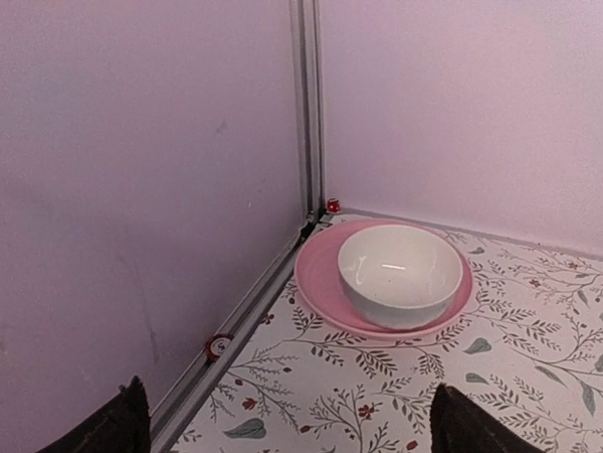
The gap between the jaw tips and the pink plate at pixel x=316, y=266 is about 0.282 m.
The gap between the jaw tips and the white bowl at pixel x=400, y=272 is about 0.266 m.
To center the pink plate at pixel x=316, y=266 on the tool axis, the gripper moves 0.028 m right and 0.103 m down.
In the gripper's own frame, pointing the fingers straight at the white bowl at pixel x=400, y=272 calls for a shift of 0.111 m right and 0.089 m down.
